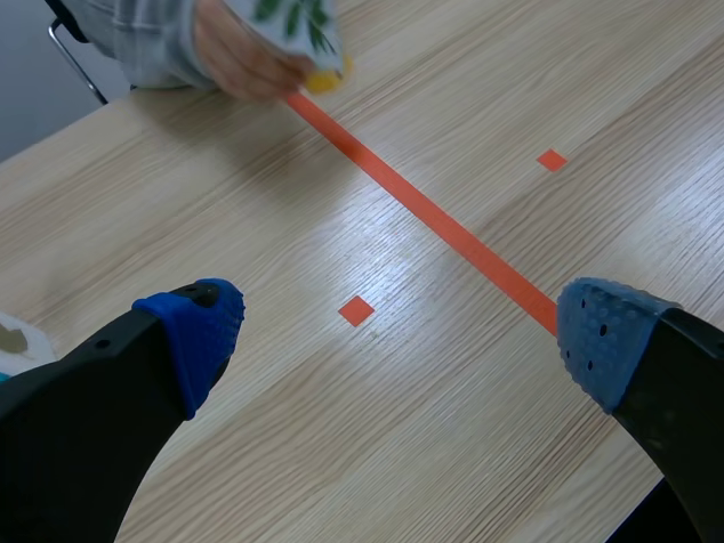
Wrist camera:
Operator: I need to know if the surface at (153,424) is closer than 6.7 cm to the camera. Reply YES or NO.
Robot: NO
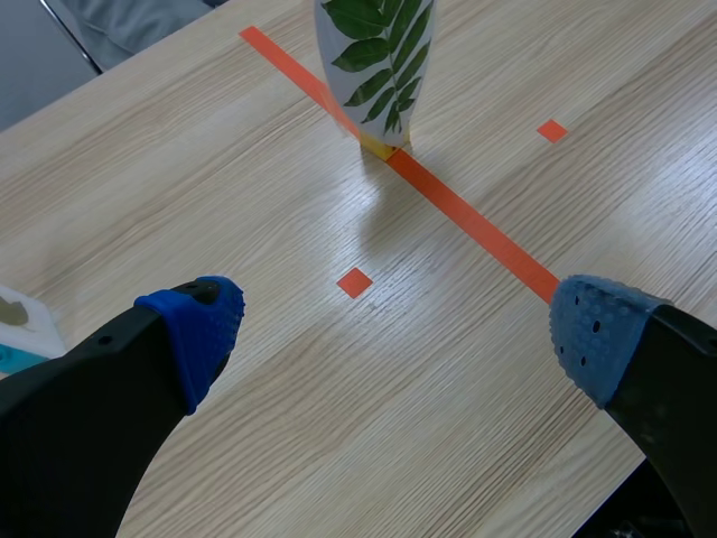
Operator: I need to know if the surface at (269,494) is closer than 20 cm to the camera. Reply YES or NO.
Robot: NO
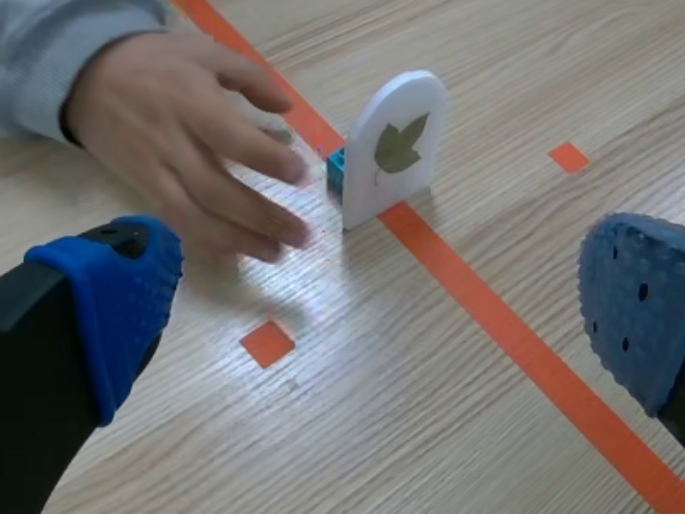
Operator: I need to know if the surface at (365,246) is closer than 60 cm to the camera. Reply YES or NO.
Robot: YES
